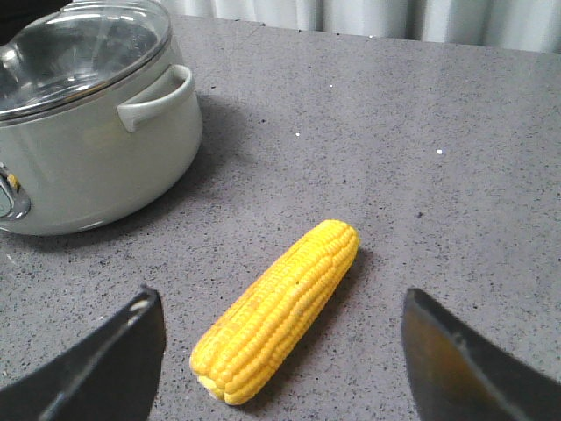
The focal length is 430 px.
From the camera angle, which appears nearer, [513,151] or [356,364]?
[356,364]

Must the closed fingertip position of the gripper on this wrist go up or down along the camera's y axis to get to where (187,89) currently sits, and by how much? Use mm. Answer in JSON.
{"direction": "up", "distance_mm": 124}

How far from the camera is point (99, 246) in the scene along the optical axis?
39.2 centimetres

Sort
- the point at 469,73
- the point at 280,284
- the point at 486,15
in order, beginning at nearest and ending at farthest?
the point at 280,284 < the point at 469,73 < the point at 486,15

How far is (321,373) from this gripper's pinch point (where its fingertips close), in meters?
0.194

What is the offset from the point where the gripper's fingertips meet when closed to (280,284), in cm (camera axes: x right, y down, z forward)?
(-0.3, 2.4, 17.1)

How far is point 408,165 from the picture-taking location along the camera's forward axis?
1.403ft

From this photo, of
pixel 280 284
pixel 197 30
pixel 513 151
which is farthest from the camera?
pixel 197 30

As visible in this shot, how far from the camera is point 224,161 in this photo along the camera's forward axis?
0.463 metres

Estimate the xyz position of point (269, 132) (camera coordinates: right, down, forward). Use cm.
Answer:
(-1.7, -7.9, 49.3)

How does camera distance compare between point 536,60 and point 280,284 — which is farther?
point 536,60

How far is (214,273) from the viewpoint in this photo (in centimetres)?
35.8

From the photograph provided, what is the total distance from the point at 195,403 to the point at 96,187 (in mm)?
191

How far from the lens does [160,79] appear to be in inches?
14.34

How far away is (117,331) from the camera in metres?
0.090

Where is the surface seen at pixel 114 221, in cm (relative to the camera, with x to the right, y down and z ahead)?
(-15.6, 1.8, 39.6)

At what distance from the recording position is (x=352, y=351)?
0.980 ft

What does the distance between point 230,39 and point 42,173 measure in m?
0.426

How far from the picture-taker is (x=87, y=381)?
74 mm

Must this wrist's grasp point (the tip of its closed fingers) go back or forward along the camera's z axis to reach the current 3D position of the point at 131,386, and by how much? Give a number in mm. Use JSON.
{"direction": "back", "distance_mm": 24}

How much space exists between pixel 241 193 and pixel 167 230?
7.8 cm

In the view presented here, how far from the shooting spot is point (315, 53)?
616 millimetres

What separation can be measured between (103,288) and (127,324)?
0.293 m

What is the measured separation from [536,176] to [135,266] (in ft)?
1.216

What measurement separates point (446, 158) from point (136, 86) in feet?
0.972

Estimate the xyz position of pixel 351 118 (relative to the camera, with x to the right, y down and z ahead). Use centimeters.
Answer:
(7.7, -9.5, 49.5)

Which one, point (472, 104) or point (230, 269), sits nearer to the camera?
point (230, 269)
